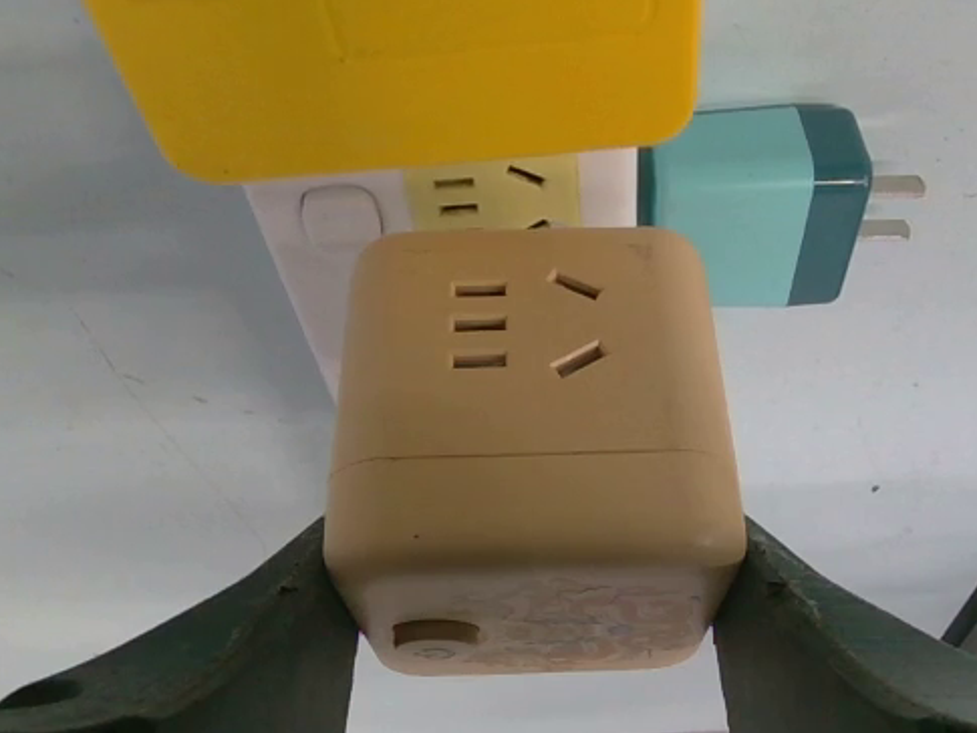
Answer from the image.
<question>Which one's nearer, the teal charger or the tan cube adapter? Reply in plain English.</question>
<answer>The closer one is the tan cube adapter.</answer>
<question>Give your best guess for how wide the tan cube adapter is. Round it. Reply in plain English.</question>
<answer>Approximately 5 centimeters.</answer>
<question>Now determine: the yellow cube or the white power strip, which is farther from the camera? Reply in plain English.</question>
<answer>It would be the white power strip.</answer>
